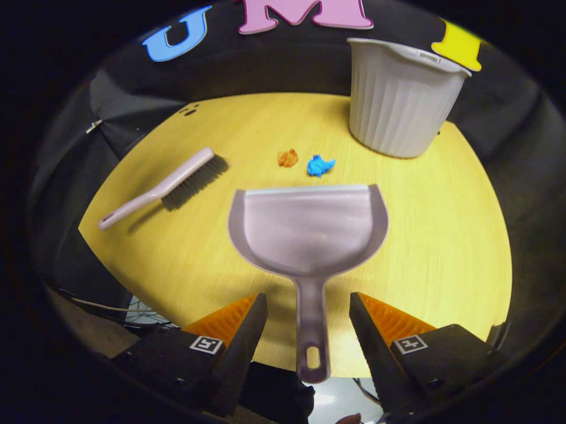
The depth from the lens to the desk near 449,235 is 7.7 in.
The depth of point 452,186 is 9.4 in.
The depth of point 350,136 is 13.7 in.
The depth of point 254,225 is 10.1 in.
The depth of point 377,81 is 7.1 in.
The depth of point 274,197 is 10.6 in.
